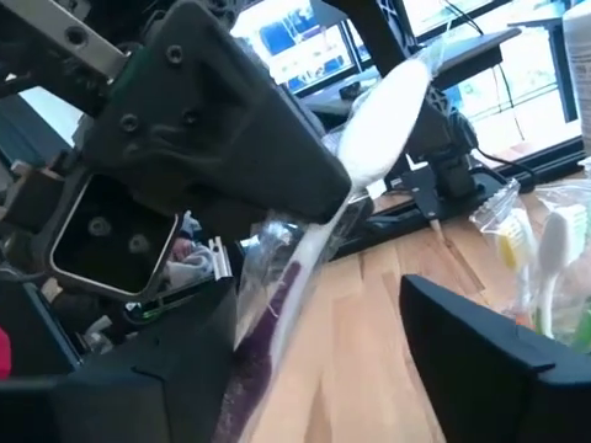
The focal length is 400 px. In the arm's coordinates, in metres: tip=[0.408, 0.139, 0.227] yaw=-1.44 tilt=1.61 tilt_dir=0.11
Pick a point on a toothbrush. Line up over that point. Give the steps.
Toothbrush: at (563, 241)
Spot straight below the gripper: (325, 289)
Offset right in the picture ~ 0.096 m
Offset up in the picture ~ 0.068 m
Picture right, in the arm's axes = (cos(yaw), sin(yaw)) = (cos(-1.44), sin(-1.44)) = (0.130, -0.991)
Picture up, in the arm's axes = (-sin(yaw), cos(yaw)) = (0.991, 0.130)
Move = offset right * picture right + offset up * picture up = 0.096 * (0.130, -0.991) + 0.068 * (0.991, 0.130) = (0.080, -0.086) m
Target = tip + move = (0.408, 0.139) + (0.080, -0.086) = (0.488, 0.053) m
Length of the move = sqrt(0.080**2 + (-0.086)**2) = 0.117 m
Already lined up (within 0.02 m)? 0.117 >= 0.02, so no
